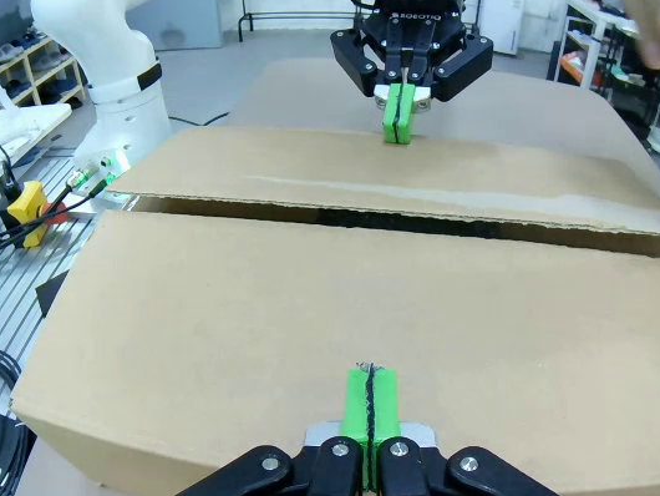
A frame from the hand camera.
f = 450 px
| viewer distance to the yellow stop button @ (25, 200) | 58.7 centimetres |
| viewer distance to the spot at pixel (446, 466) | 9.4 centimetres |
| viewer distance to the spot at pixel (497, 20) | 322.8 centimetres |
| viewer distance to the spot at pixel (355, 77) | 31.9 centimetres |
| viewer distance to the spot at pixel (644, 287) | 19.1 centimetres |
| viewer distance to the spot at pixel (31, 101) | 250.1 centimetres |
